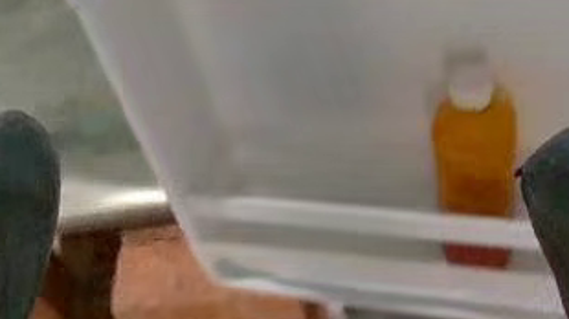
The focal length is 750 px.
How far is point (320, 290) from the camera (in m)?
0.633
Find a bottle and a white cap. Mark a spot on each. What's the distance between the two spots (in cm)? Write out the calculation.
Bottle: pixel (474, 125), depth ≈ 51.5 cm
White cap: pixel (470, 76), depth ≈ 49.6 cm
Gap in the image plane ≈ 3.5 cm
Depth gap = 51.5 − 49.6 = 1.9 cm
Straight-line distance = √(gap in the image plane² + depth gap²) = √(3.5² + 1.9²) = 4.0 cm
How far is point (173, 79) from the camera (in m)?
0.556
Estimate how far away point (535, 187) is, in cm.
9.9
